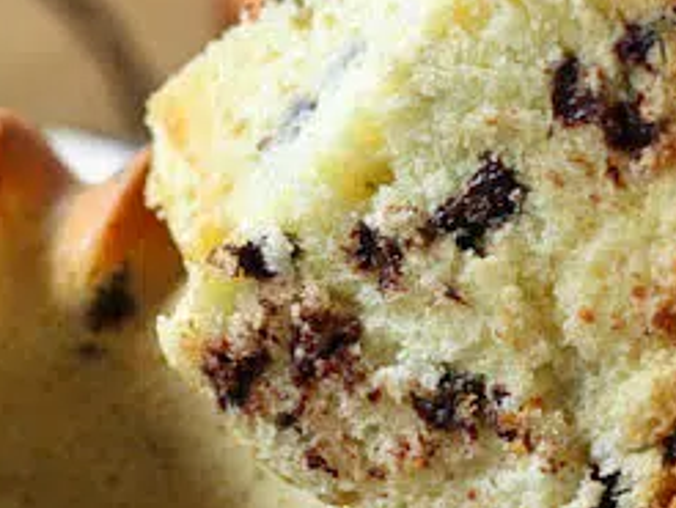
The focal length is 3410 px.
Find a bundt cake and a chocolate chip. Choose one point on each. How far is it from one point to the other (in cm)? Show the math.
Bundt cake: at (507, 185), depth ≈ 35.5 cm
Chocolate chip: at (600, 108), depth ≈ 34.9 cm
Offset in the image plane ≈ 1.2 cm
Depth offset = 35.5 − 34.9 = 0.6 cm
Straight-line distance = √(offset in the image plane² + depth offset²) = √(1.2² + 0.6²) = 1.3 cm
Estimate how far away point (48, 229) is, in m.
0.43
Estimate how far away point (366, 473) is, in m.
0.37
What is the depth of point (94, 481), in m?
0.43
